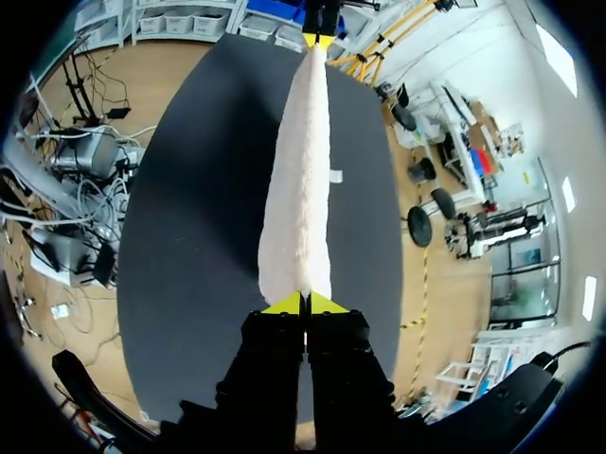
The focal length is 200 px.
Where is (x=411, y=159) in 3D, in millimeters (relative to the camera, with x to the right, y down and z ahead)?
(1135, -713, 1888)

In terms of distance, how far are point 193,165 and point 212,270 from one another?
0.20 meters

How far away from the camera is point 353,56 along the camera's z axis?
3.828 feet

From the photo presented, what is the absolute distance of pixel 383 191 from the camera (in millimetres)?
540

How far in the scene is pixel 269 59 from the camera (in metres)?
0.48

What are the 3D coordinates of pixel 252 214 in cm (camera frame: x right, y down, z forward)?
(-10.4, -2.0, 36.7)

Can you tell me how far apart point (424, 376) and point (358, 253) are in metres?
2.20

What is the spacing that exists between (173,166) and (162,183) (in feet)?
0.13

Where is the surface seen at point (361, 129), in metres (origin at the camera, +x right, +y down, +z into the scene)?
(0.170, -0.303, 0.566)

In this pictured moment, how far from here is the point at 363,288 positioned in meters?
0.44

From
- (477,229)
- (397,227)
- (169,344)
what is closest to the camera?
(169,344)

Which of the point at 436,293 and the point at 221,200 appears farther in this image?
the point at 436,293

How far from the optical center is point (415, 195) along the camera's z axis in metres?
1.76

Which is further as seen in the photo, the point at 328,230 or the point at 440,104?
the point at 440,104

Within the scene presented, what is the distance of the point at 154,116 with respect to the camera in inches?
33.09

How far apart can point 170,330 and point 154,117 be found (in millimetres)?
1263

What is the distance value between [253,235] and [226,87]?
395mm

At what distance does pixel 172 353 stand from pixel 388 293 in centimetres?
51.3

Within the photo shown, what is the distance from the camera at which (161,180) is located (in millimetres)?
300

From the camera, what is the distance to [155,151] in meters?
0.30

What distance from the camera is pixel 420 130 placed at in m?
1.75

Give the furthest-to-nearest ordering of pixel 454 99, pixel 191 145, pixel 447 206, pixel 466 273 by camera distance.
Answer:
1. pixel 466 273
2. pixel 454 99
3. pixel 447 206
4. pixel 191 145

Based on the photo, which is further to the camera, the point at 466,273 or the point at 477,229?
the point at 466,273
